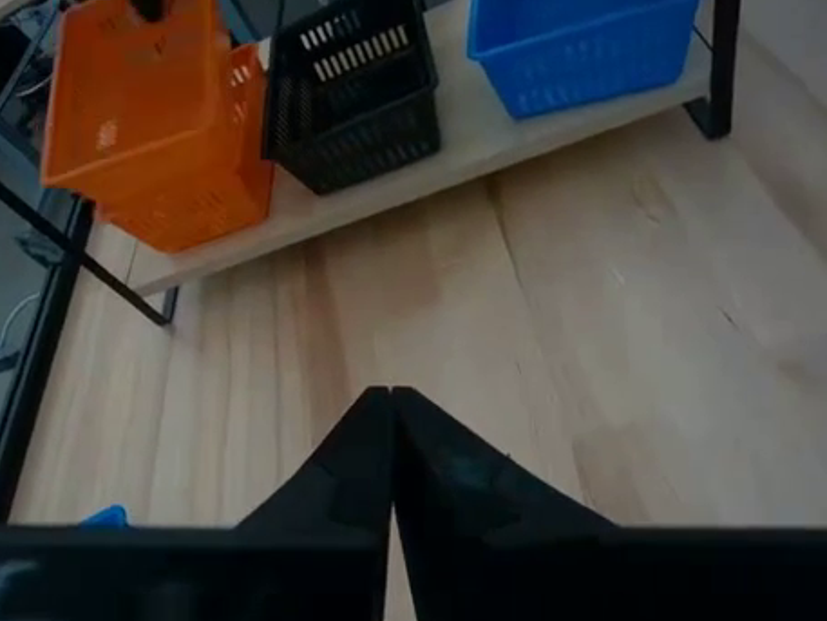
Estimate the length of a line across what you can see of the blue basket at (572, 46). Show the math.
Actual size ~ 11.1 cm
Opposite edges: (469, 52), (686, 52)
Size in pixels = 686 - 469 = 217 px
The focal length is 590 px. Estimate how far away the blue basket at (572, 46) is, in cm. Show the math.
Distance from the camera = focal length * actual size / size in pixels = 590 * 11.1 / 217 = 30.2 cm
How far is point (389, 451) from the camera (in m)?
0.078
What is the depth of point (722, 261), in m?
0.299
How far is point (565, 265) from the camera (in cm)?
33.8
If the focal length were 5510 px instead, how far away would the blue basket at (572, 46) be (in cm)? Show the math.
Distance from the camera = focal length * actual size / size in pixels = 5510 * 11.1 / 217 = 281.8 cm
